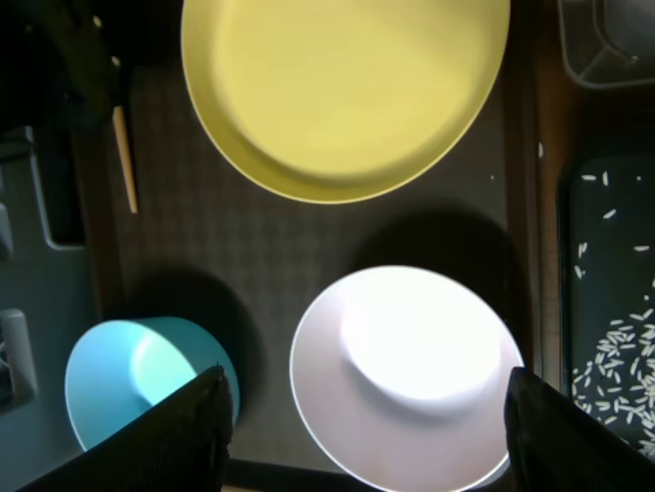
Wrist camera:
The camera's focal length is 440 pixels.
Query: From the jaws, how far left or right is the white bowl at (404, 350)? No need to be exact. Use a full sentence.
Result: Laterally, the white bowl at (404, 350) lies away from the gripper tips by 1 in to the right.
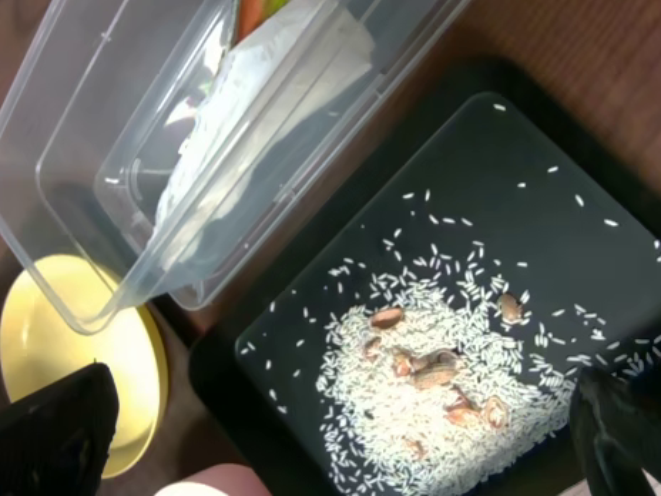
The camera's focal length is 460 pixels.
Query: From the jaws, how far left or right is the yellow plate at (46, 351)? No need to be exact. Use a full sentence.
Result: Laterally, the yellow plate at (46, 351) lies away from the gripper tips by 10 in to the left.
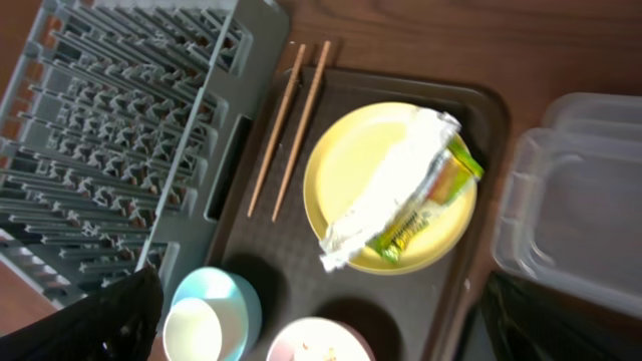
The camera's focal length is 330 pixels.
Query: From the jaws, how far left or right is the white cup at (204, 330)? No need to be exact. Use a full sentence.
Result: Laterally, the white cup at (204, 330) lies away from the gripper tips by 5 in to the left.
